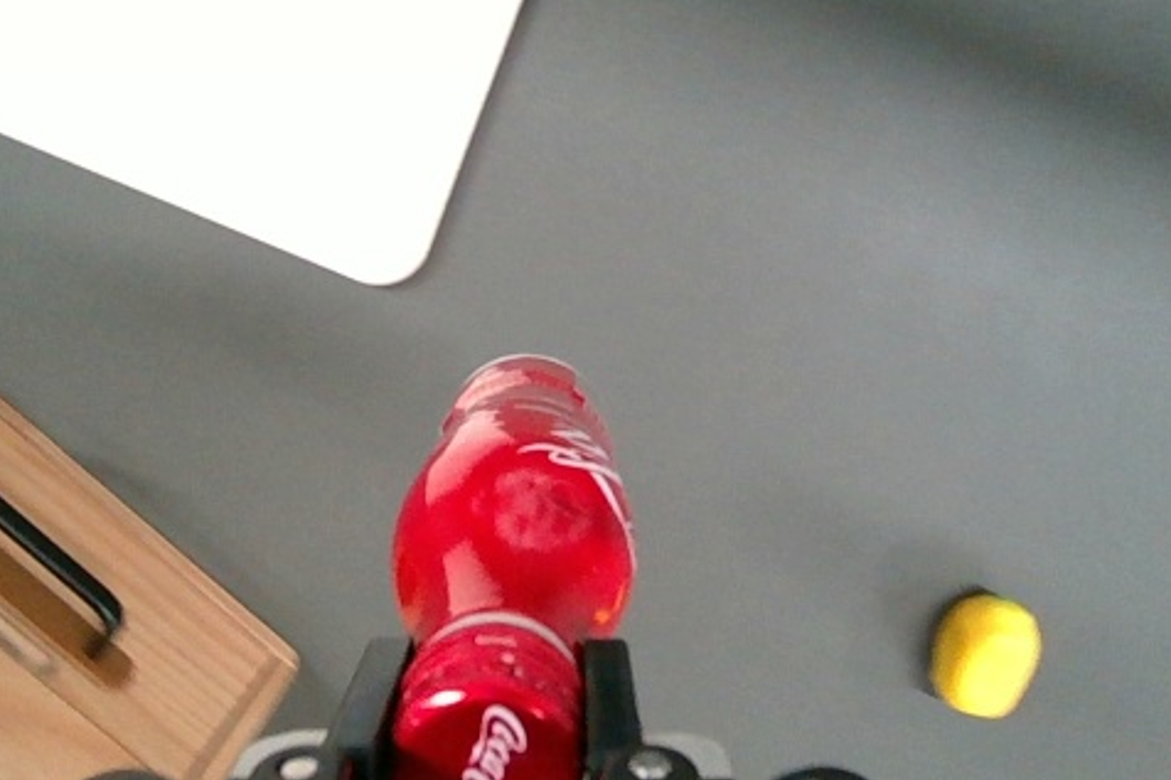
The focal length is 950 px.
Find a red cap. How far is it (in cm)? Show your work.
Pixel: (488, 729)
Edge pixels: (394, 734), (581, 734)
Span in pixels = 581 − 394 = 187 px
Real span ≈ 2.4 cm
Distance = focal length × real span ÷ span in pixels = 950 × 2.4 ÷ 187 = 12.2 cm
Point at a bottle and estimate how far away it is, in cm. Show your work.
Pixel: (515, 564)
Edge pixels: (399, 604), (622, 606)
Span in pixels = √((622 − 399)² + (606 − 604)²) = 223 px
Real span ≈ 4.2 cm
Distance = focal length × real span ÷ span in pixels = 950 × 4.2 ÷ 223 = 17.9 cm
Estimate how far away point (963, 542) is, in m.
0.605
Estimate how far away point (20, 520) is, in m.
0.532
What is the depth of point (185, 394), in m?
0.614
